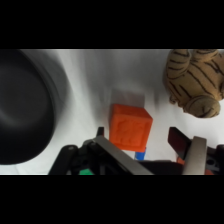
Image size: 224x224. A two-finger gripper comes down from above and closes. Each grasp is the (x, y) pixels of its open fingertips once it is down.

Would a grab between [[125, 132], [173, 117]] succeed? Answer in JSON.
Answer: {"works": false, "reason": "finger_hits_object"}

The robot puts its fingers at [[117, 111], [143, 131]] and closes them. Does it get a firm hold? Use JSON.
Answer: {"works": false, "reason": "too_narrow"}

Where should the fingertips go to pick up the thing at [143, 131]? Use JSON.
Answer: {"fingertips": [[103, 118], [152, 127]]}

